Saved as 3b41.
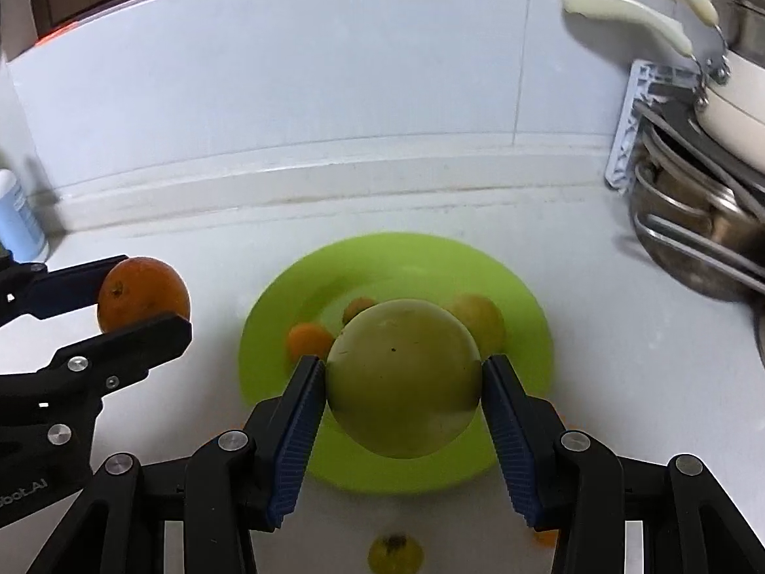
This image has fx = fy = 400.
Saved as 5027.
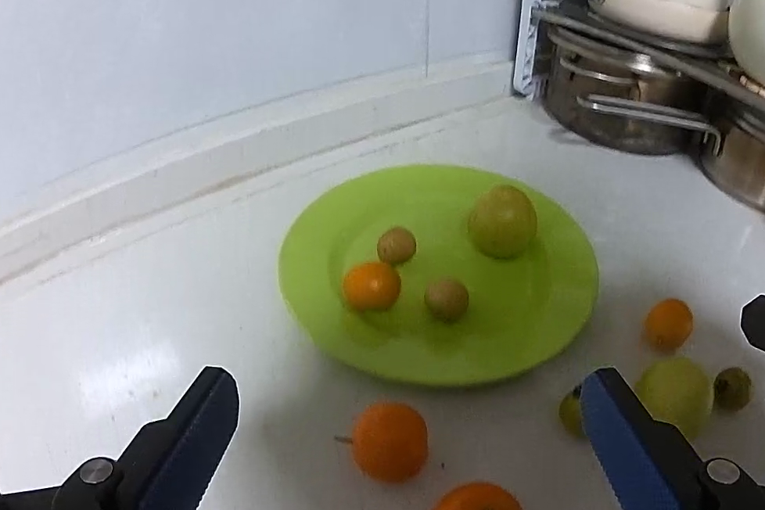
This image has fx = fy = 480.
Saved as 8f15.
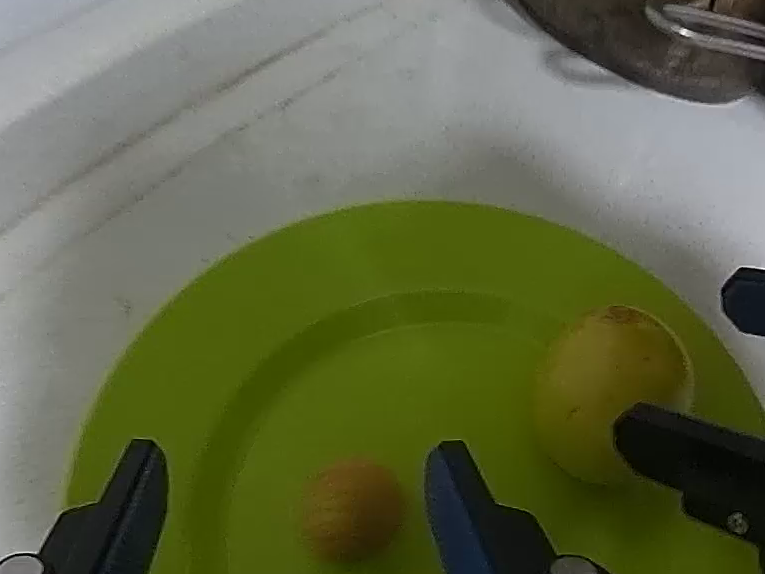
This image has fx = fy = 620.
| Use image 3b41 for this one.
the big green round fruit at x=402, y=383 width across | 0.044 m. |
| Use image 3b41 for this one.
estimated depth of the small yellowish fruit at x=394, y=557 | 0.164 m. |
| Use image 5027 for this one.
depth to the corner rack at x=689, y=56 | 0.399 m. |
